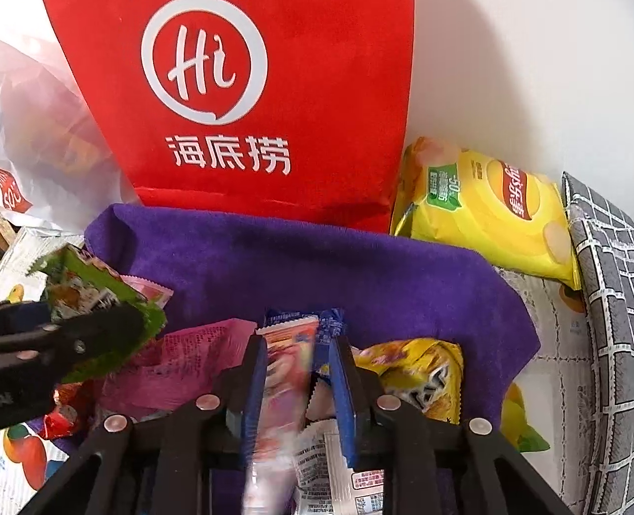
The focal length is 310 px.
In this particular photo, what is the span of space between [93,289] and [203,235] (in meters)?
0.13

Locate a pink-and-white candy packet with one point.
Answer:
[277, 377]

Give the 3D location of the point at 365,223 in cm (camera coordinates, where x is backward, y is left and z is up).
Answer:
(-20.9, -3.4, 2.4)

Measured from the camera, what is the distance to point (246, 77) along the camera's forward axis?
0.14 m

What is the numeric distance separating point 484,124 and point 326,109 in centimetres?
19.9

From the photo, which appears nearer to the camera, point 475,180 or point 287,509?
point 287,509

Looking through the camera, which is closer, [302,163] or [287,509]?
[287,509]

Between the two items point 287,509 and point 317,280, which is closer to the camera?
point 287,509

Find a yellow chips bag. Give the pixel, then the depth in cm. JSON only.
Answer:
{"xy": [480, 207], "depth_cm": 20.9}

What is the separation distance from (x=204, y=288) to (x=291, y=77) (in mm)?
165

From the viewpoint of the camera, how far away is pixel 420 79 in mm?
233

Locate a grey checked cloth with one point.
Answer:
(629, 327)

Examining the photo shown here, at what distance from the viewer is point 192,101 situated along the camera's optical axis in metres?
0.16

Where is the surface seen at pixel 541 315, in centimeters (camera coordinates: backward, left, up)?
(-19.6, -18.4, -4.5)

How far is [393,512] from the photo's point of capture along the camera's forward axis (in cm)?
4.1

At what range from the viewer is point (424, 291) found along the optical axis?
202 mm

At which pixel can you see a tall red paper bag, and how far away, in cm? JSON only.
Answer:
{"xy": [242, 78], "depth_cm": 14.0}

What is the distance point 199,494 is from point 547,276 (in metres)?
0.28

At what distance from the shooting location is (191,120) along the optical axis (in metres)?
0.17

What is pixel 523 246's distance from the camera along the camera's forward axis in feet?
0.67

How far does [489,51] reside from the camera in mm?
192
